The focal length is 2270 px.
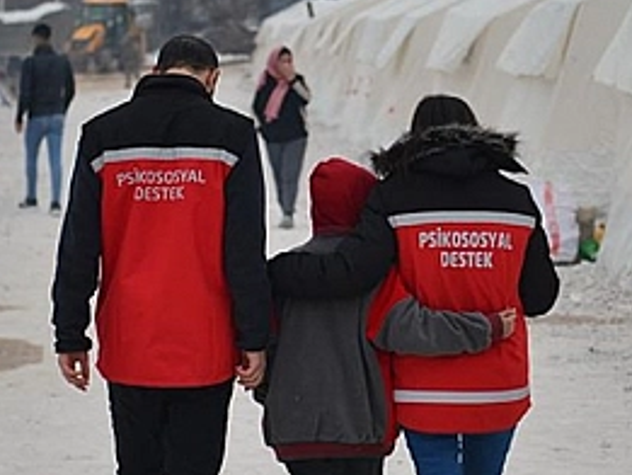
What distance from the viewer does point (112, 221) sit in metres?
6.34

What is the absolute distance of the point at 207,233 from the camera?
6276 millimetres

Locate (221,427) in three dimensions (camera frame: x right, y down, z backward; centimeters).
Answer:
(-27, 53, -638)

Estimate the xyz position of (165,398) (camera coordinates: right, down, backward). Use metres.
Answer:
(-0.42, 0.45, -6.33)

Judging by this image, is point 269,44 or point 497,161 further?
point 269,44

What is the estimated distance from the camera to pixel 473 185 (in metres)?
6.28

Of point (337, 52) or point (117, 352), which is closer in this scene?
point (117, 352)

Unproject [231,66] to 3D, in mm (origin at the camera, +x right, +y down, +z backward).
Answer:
(-2576, -5189, -69022)

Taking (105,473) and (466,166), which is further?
(105,473)

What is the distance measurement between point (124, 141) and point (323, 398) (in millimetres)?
902

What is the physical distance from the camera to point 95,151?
6.34 meters

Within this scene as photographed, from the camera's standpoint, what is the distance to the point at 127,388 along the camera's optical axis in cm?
632

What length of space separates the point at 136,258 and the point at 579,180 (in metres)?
12.5

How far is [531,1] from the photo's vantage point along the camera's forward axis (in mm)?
23002

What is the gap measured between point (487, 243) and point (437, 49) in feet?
60.5

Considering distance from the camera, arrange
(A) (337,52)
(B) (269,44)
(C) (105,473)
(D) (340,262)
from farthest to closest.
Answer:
(B) (269,44)
(A) (337,52)
(C) (105,473)
(D) (340,262)

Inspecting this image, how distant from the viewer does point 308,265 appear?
20.3ft

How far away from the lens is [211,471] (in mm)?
6365

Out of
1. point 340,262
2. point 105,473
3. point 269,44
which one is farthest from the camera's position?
point 269,44

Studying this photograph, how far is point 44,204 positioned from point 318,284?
1783 centimetres

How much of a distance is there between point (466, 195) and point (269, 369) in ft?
2.40

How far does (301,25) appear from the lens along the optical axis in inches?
2079

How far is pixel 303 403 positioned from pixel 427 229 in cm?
59
